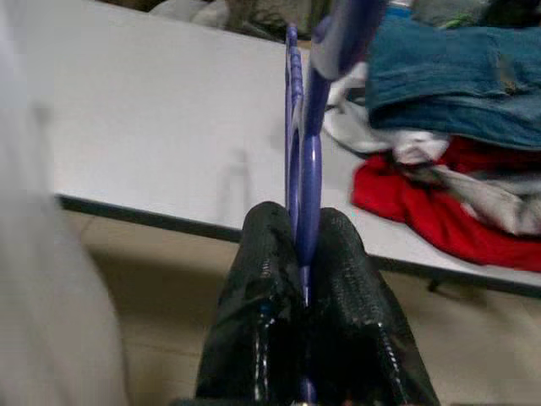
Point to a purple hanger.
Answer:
[306,161]

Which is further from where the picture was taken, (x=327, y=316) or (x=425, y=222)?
(x=425, y=222)

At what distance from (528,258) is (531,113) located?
0.14 m

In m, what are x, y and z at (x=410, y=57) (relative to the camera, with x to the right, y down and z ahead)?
(0.149, -0.149, 0.359)

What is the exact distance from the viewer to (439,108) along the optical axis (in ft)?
1.10

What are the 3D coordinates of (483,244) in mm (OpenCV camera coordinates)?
(188, 40, 298)

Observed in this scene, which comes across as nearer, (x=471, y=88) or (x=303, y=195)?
(x=303, y=195)

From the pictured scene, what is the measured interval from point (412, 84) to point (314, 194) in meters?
0.32

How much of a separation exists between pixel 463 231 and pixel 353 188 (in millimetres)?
106

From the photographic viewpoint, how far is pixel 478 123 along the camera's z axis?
0.32 m

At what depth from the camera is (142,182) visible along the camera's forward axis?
0.31 m

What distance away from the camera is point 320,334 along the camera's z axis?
6.3cm

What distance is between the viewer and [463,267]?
285mm

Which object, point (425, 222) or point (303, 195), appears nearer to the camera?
point (303, 195)

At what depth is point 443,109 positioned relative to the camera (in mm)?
333

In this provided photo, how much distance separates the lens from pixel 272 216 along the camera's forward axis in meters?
0.08

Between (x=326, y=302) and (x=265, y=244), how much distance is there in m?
0.02

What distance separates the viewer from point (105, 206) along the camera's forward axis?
0.27 metres
